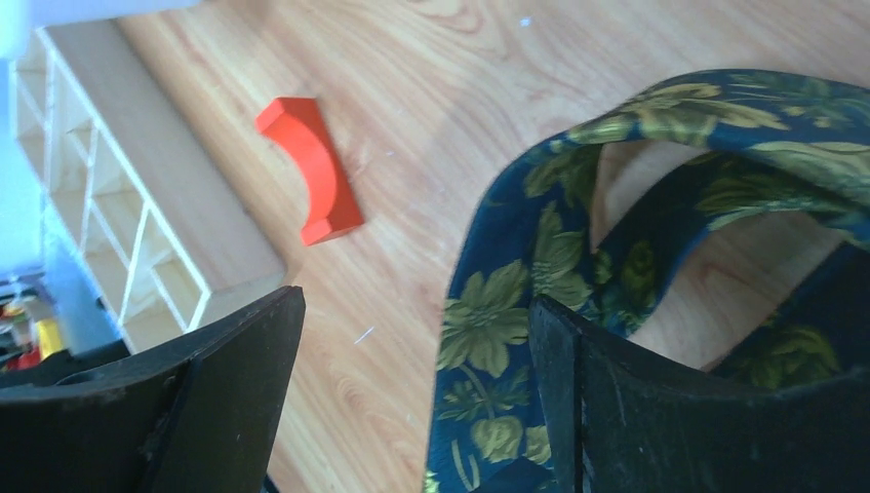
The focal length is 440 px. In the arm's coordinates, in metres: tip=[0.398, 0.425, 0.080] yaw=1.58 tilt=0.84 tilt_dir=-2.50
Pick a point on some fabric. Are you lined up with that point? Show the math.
Fabric: pixel (781, 123)
Where the gripper would land if lowered straight down: (494, 257)
Offset right in the image: about 0.093 m
Offset up in the image: about 0.054 m
Image right, in the arm's axes = (cos(yaw), sin(yaw)) = (cos(1.58), sin(1.58)) = (-0.009, 1.000)
Image up, in the arm's axes = (-sin(yaw), cos(yaw)) = (-1.000, -0.009)
Move = offset right * image right + offset up * image up = 0.093 * (-0.009, 1.000) + 0.054 * (-1.000, -0.009) = (-0.055, 0.093) m
New position = tip + move = (0.398, 0.425) + (-0.055, 0.093) = (0.343, 0.518) m
Distance to move = sqrt((-0.055)^2 + 0.093^2) = 0.108 m
Lined up (within 0.02 m)? 0.108 >= 0.02, so no
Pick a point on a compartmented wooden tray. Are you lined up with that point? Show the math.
Compartmented wooden tray: pixel (215, 256)
Where the gripper would land if lowered straight down: (494, 257)
Offset right in the image: about -0.172 m
Offset up in the image: about -0.016 m
Image right, in the arm's axes = (cos(yaw), sin(yaw)) = (cos(1.58), sin(1.58)) = (-0.009, 1.000)
Image up, in the arm's axes = (-sin(yaw), cos(yaw)) = (-1.000, -0.009)
Move = offset right * image right + offset up * image up = -0.172 * (-0.009, 1.000) + (-0.016) * (-1.000, -0.009) = (0.018, -0.172) m
New position = tip + move = (0.398, 0.425) + (0.018, -0.172) = (0.416, 0.253) m
Distance to move = sqrt(0.018^2 + (-0.172)^2) = 0.173 m
Lined up (within 0.02 m)? 0.173 >= 0.02, so no
